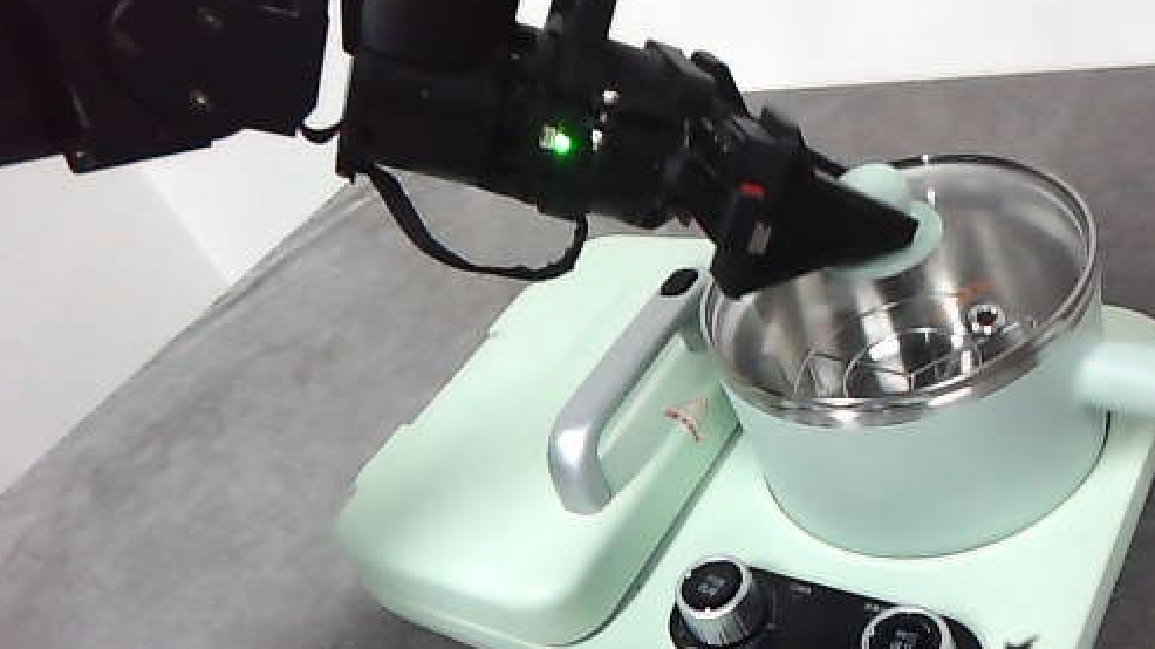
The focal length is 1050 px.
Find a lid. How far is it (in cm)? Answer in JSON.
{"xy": [816, 366], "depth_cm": 45.2}
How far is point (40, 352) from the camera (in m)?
1.44
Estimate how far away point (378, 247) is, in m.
0.94
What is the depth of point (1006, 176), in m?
0.44
